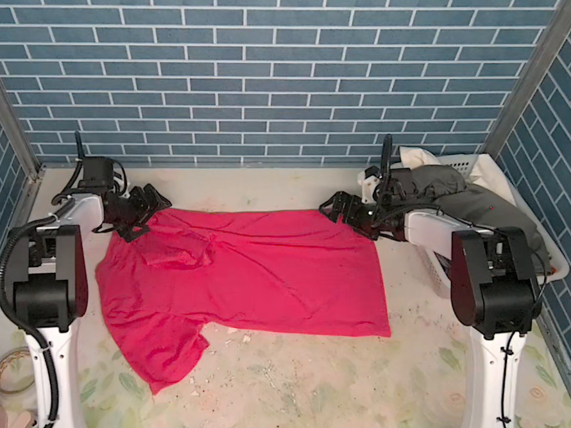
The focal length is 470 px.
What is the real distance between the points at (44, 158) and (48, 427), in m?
0.796
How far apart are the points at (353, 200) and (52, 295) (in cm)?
62.4
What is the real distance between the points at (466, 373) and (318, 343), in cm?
31.0
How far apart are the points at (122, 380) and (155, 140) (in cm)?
59.9
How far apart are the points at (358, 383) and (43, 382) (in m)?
0.551
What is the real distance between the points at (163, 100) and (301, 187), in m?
0.404
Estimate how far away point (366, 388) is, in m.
0.878
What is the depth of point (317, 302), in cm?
98.8
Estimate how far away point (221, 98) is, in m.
1.106
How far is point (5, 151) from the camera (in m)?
1.153
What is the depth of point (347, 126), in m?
1.172
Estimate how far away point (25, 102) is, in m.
1.118
